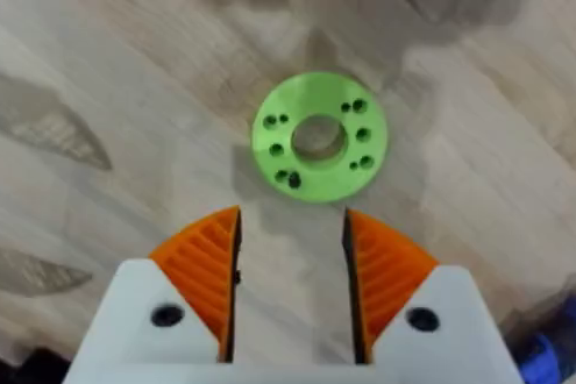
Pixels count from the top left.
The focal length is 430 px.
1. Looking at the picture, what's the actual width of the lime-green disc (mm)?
~86 millimeters
